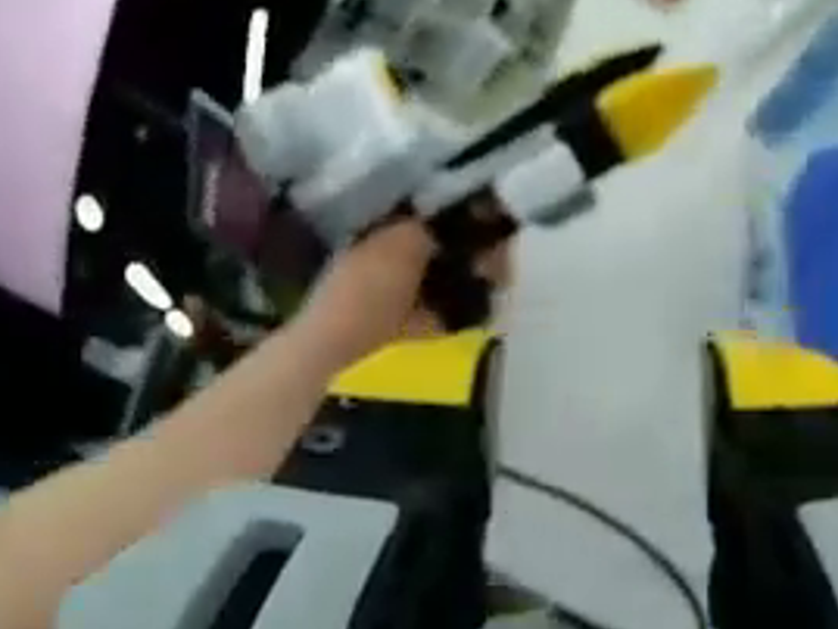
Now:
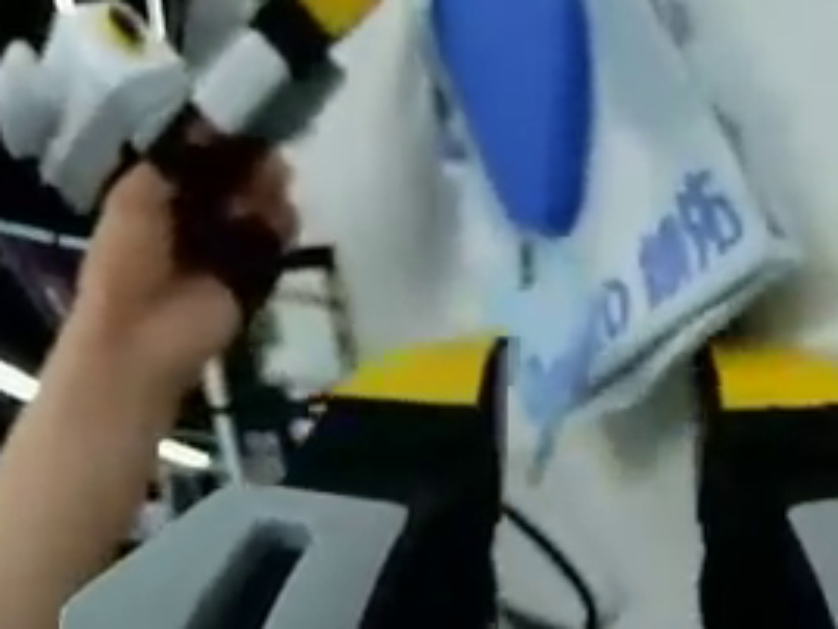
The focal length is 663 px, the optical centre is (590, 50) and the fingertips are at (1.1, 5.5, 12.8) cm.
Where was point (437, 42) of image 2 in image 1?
[791, 222]
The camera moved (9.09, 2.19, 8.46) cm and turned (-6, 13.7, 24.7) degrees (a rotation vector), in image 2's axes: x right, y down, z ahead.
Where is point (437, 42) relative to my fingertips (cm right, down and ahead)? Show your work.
Match in image 1: (791, 222)
Lens distortion: too large to triangulate
Depth ≈ 22.8 cm
Right of the camera = (x - centre x) * depth / focal length = (437 - 590) * 22.8 / 663 = -5.3 cm
Down from the camera = (y - centre y) * depth / focal length = (42 - 50) * 22.8 / 663 = -0.3 cm
From the fingertips = (right, down, depth) - fingertips = (-5.3, -0.3, 22.8) - (1.1, 5.5, 12.8) = (-6.4, -5.8, 10.0) cm
If I closed now, would that point be between the fingertips? no
